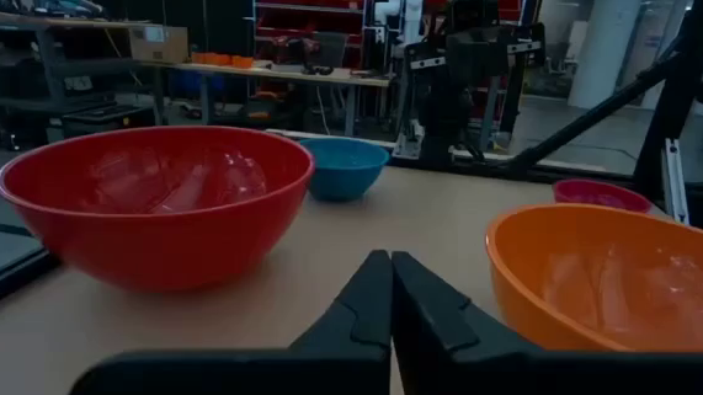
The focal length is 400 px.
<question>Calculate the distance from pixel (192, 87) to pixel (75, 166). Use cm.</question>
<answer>The distance is about 440.1 cm.</answer>
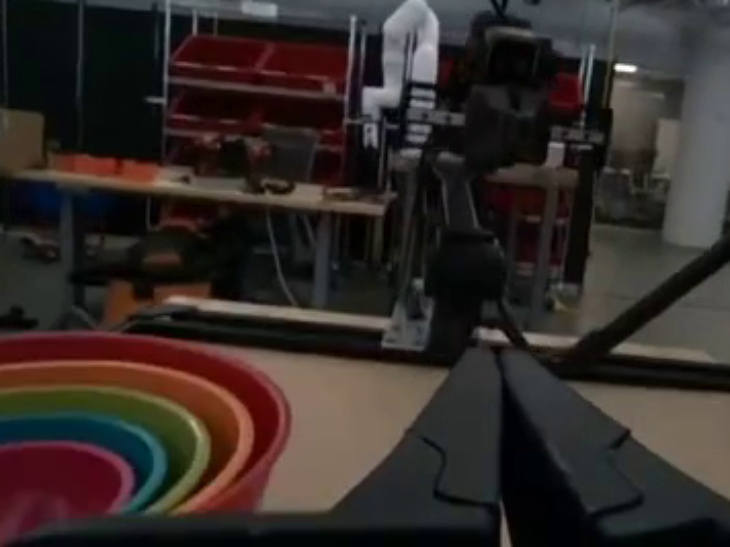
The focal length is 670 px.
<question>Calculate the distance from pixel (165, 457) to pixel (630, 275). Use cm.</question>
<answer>The distance is about 463.7 cm.</answer>
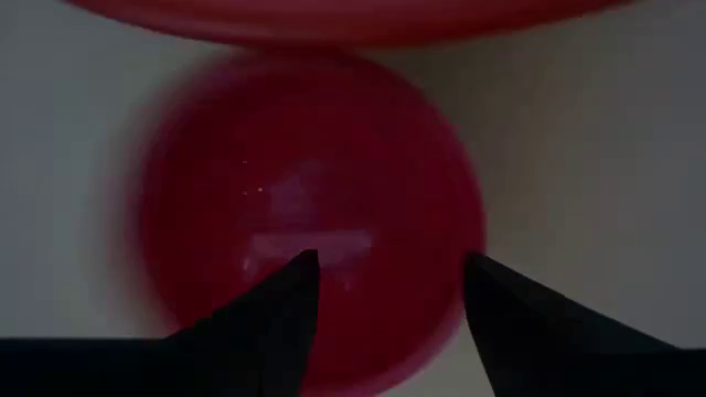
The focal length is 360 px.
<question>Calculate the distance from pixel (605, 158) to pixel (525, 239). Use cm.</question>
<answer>The distance is about 4.2 cm.</answer>
